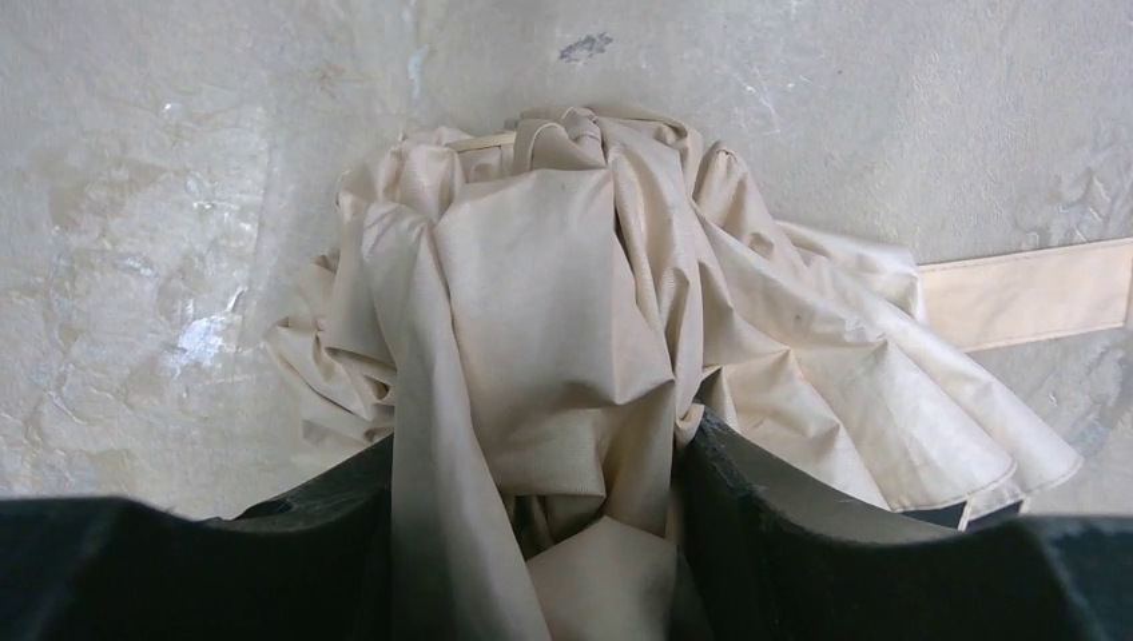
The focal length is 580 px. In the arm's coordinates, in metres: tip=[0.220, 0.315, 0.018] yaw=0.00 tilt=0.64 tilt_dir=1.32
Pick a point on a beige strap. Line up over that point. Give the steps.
Beige strap: at (1013, 299)
Where the gripper would land: (570, 431)
Offset right in the image ≈ 0.142 m
Offset up in the image ≈ 0.028 m
Image right, in the arm's axes = (cos(yaw), sin(yaw)) = (cos(0.00), sin(0.00)) = (1.000, 0.000)
Image up, in the arm's axes = (-sin(yaw), cos(yaw)) = (0.000, 1.000)
Move = offset right × image right + offset up × image up = 0.142 × (1.000, 0.000) + 0.028 × (0.000, 1.000) = (0.142, 0.028) m
Target = tip + move = (0.220, 0.315) + (0.142, 0.028) = (0.362, 0.343) m
Length of the move = √(0.142² + 0.028²) = 0.145 m
Already lined up (within 0.02 m)? 0.145 ≥ 0.02, so no
